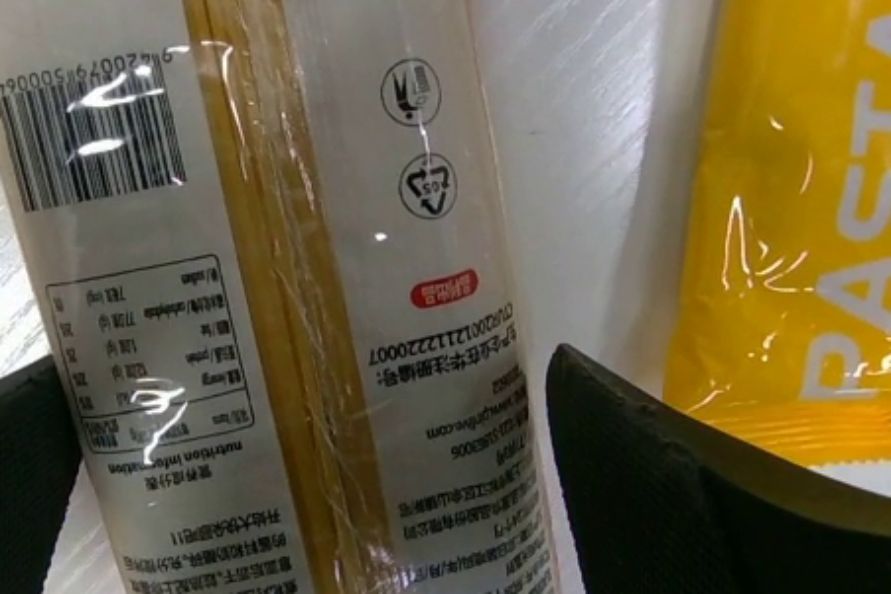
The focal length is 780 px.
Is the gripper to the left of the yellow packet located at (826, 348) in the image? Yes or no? yes
